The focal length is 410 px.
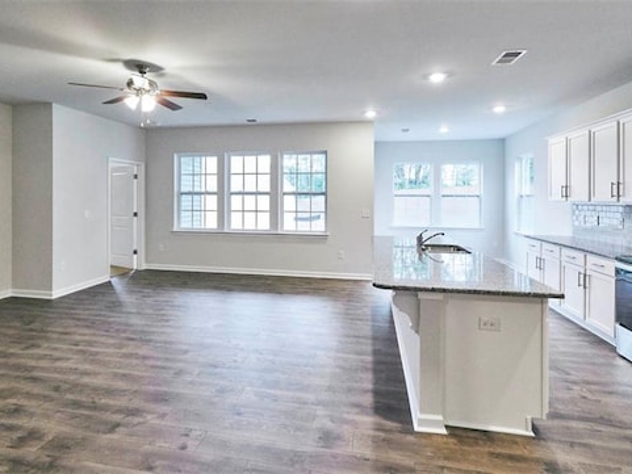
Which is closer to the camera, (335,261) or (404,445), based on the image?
(404,445)

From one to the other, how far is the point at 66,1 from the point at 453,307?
10.3ft

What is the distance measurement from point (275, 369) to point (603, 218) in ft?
14.2

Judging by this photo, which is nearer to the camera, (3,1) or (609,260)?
(3,1)

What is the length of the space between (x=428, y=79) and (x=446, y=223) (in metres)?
5.20

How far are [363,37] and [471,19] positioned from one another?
0.79 metres

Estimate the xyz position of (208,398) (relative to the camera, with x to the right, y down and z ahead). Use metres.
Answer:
(-0.73, 1.09, 2.75)

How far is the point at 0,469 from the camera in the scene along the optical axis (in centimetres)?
193

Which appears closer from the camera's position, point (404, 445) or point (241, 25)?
point (404, 445)

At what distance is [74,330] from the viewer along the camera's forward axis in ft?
13.5

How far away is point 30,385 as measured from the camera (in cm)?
283

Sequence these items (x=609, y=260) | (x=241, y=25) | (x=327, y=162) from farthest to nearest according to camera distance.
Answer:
(x=327, y=162)
(x=609, y=260)
(x=241, y=25)

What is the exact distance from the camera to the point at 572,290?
4587mm

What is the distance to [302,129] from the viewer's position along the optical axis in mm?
7147

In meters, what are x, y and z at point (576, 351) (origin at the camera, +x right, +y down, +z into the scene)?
(2.32, 1.03, 3.90)

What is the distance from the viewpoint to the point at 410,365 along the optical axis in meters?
2.90

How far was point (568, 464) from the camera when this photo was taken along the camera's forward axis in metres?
2.18

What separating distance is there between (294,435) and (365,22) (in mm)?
2828

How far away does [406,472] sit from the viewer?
2059mm

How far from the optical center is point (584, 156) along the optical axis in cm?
481

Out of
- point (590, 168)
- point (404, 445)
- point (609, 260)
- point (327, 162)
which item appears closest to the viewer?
point (404, 445)

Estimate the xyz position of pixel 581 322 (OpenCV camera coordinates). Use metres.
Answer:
(2.77, 0.90, 4.57)

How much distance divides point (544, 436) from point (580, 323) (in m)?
2.71
